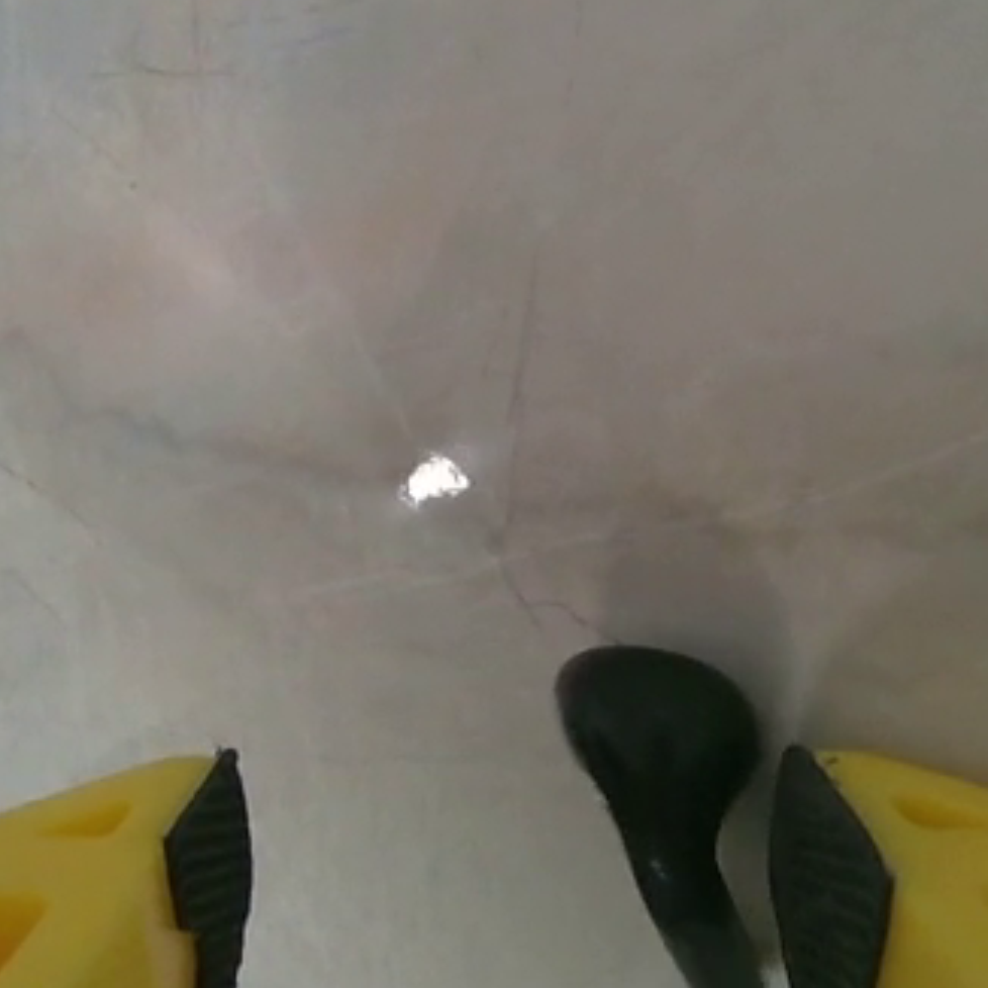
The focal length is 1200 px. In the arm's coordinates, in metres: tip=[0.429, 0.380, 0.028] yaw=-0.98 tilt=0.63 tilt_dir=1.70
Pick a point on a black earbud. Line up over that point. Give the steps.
Black earbud: pixel (662, 728)
Going straight down, the gripper lands at: (591, 743)
Offset right in the image ~ 0.010 m
Offset up in the image ~ 0.008 m
Image right, in the arm's axes = (cos(yaw), sin(yaw)) = (cos(-0.98), sin(-0.98)) = (0.557, -0.830)
Image up, in the arm's axes = (-sin(yaw), cos(yaw)) = (0.830, 0.557)
Move = offset right * image right + offset up * image up = 0.010 * (0.557, -0.830) + 0.008 * (0.830, 0.557) = (0.012, -0.004) m
Target = tip + move = (0.429, 0.380) + (0.012, -0.004) = (0.441, 0.376) m
Distance to move = sqrt(0.012**2 + (-0.004)**2) = 0.013 m
Lined up already (within 0.02 m)? 0.013 < 0.02, so yes
